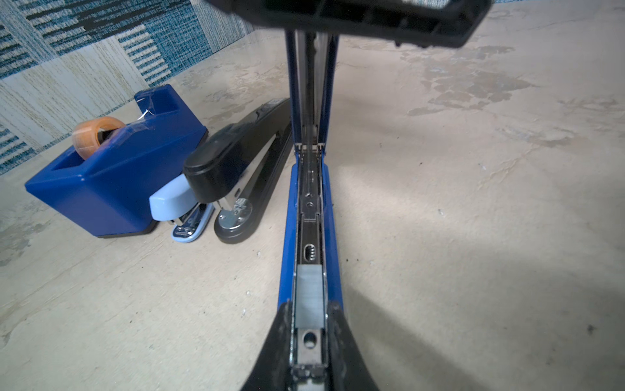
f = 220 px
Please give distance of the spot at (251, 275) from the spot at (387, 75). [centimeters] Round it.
28 centimetres.
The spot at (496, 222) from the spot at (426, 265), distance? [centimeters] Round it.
5 centimetres.
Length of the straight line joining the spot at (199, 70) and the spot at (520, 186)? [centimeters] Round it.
60 centimetres.
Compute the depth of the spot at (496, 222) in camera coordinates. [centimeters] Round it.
13 centimetres.
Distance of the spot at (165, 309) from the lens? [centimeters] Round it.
15 centimetres.
